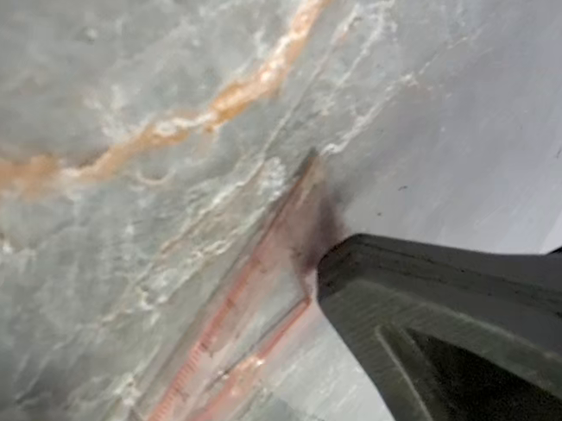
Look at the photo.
<question>Estimate the distance from the camera to the point at <503, 105>. (in millimetres)</question>
<answer>about 259 mm</answer>
<question>From the camera's point of view, is the point at <304, 156> or the point at <446, 116> farther away?</question>
<answer>the point at <446, 116></answer>
<question>depth from camera for the point at <30, 392>
(in millimetres)</question>
<answer>about 81 mm</answer>
